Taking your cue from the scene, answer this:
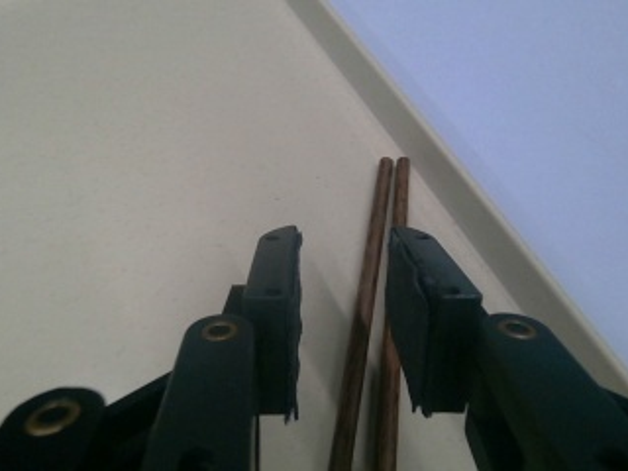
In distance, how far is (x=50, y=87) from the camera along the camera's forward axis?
0.542 ft

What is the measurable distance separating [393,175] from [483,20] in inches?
3.81

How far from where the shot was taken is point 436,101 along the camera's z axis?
171mm

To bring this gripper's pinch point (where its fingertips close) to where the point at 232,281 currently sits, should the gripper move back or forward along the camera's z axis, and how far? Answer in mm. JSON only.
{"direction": "forward", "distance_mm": 22}

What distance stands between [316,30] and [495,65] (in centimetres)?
7.7

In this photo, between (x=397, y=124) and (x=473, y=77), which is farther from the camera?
(x=473, y=77)

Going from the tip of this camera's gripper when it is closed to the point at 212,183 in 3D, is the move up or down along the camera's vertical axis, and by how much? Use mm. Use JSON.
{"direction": "up", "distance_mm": 25}

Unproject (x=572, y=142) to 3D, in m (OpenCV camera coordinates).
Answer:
(0.099, -0.036, 0.165)

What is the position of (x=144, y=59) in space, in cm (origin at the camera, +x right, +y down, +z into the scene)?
(-6.9, -7.2, 17.2)

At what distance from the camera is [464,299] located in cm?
7.2

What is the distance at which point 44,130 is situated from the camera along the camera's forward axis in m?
0.157

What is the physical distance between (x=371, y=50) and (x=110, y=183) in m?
0.118

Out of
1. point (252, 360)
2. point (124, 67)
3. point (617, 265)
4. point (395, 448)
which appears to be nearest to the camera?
point (252, 360)

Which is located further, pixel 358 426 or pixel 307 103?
pixel 307 103

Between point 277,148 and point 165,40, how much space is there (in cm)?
7.3

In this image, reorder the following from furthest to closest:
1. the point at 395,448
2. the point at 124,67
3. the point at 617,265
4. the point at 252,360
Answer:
the point at 124,67, the point at 617,265, the point at 395,448, the point at 252,360

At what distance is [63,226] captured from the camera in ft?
0.462

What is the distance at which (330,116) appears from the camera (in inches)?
6.38

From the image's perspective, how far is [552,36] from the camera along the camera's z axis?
0.189 metres

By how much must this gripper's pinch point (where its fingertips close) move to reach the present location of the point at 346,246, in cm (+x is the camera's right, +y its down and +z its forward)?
(0.4, -0.3, 2.8)

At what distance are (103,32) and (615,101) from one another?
0.214 meters

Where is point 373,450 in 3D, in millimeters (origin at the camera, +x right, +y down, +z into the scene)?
(16, 59, 117)

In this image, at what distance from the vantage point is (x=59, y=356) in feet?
0.406

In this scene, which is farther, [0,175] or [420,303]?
[0,175]

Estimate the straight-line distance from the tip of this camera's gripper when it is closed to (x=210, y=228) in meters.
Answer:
0.052

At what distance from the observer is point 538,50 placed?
18.5cm

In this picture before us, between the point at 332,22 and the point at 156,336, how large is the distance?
135mm
